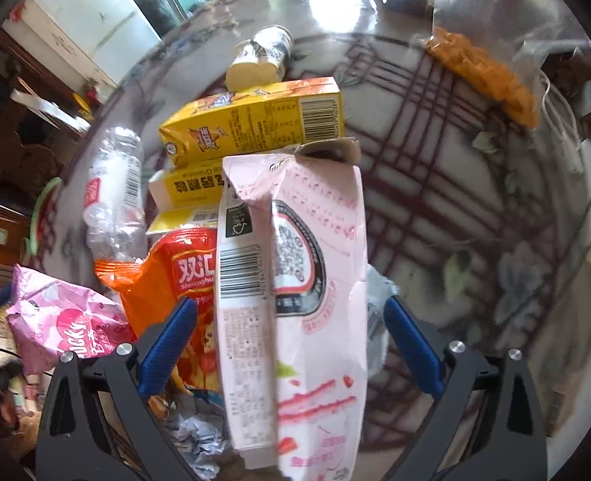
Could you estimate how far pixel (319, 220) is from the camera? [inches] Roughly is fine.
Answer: About 4 in.
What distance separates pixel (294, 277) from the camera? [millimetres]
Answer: About 89 mm.
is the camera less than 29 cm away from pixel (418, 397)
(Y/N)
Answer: Y.
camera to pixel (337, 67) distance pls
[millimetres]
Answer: About 195 mm.
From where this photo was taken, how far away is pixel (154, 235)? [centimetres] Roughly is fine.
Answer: About 15 cm.
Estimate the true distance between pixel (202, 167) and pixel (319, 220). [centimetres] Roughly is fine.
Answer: About 10 cm.
